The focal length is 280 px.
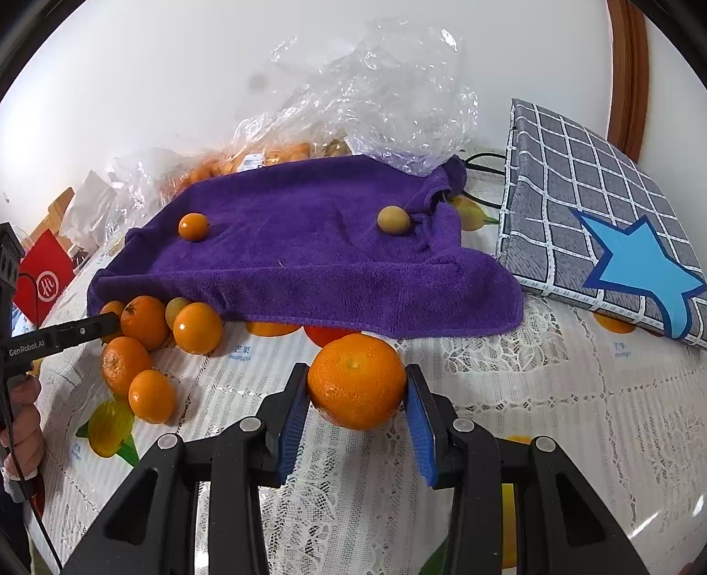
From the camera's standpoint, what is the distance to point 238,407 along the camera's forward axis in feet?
0.447

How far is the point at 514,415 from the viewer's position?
111mm

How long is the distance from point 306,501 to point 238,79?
0.581m

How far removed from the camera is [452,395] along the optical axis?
0.127 m

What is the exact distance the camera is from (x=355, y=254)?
208 mm

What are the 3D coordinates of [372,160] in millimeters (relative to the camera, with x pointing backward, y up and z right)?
(-292, 142, 21)

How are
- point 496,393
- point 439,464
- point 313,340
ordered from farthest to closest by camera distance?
point 313,340 > point 496,393 > point 439,464

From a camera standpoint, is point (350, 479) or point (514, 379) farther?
point (514, 379)

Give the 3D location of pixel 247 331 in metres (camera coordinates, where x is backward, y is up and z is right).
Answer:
(-0.178, -0.029, -0.071)

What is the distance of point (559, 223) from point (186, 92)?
0.646 meters

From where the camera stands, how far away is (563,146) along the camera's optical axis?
0.770 ft

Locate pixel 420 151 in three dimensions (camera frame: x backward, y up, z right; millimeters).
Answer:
(-264, 141, 68)

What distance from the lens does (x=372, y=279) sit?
146mm

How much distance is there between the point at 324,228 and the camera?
245 mm

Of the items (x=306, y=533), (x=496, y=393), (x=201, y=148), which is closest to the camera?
(x=306, y=533)

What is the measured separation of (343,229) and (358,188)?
0.088 metres

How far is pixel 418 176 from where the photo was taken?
0.255m

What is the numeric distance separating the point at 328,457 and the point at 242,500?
75mm

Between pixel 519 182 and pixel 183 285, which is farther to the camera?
pixel 519 182

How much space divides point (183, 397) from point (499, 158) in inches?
17.01

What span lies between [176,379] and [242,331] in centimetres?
5.9

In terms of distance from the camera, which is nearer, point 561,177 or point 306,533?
point 306,533

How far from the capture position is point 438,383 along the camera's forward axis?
133mm
